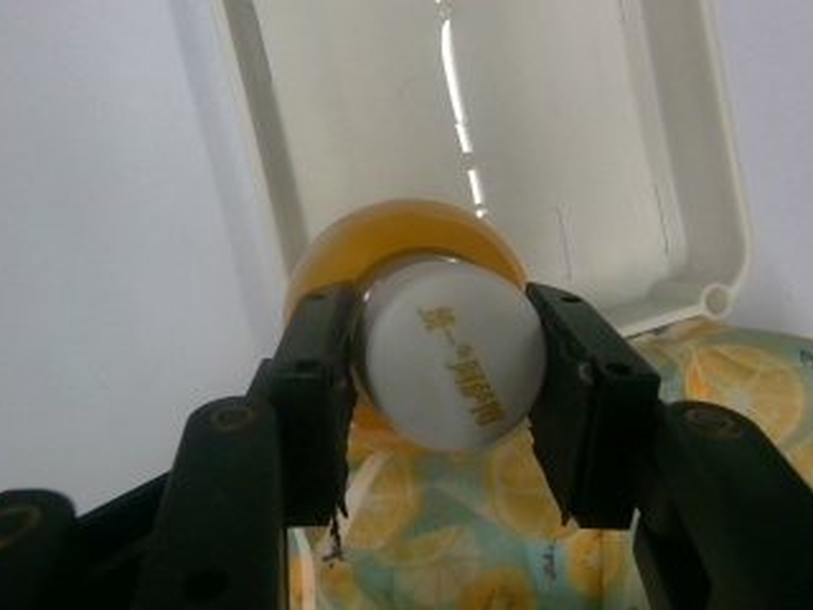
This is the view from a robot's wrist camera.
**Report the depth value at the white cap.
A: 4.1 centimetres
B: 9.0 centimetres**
B: 9.0 centimetres

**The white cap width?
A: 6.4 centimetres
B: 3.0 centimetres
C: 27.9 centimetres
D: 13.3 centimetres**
B: 3.0 centimetres

